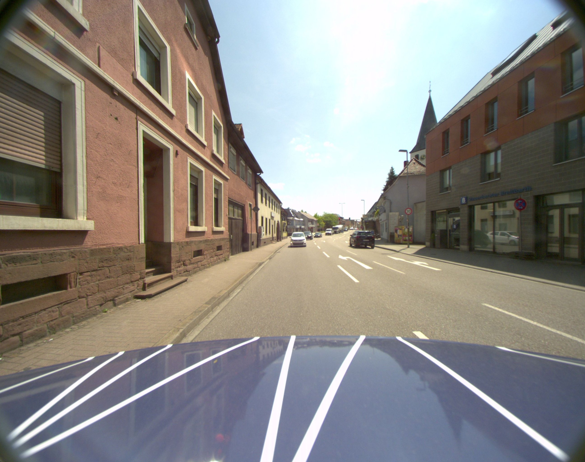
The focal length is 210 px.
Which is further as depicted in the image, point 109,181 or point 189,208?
point 189,208

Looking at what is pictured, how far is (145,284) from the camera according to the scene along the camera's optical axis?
4897 millimetres

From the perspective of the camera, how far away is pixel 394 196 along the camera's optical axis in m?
24.4

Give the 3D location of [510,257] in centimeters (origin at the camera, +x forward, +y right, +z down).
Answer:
(1021, 1076, 119)

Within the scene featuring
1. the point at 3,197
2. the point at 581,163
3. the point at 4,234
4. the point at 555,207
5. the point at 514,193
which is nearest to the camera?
the point at 4,234

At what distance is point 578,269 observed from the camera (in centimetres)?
749

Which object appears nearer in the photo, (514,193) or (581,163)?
(581,163)

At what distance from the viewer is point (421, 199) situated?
919 inches

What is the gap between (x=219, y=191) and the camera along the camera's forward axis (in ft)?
30.9

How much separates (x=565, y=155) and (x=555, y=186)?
145 centimetres

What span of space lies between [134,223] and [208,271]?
3.90 metres

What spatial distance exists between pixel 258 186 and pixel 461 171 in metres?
14.8

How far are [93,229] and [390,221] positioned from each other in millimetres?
25389

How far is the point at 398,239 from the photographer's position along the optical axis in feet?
72.9

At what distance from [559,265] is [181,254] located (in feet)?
47.2

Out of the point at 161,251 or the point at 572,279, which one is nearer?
the point at 161,251

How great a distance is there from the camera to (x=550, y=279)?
641 cm

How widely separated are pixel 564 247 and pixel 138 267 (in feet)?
50.9

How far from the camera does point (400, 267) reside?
8836mm

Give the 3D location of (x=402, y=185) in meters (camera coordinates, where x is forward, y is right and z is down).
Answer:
(23.99, 12.74, -5.53)

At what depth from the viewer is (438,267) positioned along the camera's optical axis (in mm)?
8912

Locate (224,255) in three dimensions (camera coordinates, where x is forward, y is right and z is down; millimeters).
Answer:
(9818, -3284, 1085)

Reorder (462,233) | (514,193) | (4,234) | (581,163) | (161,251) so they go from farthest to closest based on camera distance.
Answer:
(462,233)
(514,193)
(581,163)
(161,251)
(4,234)
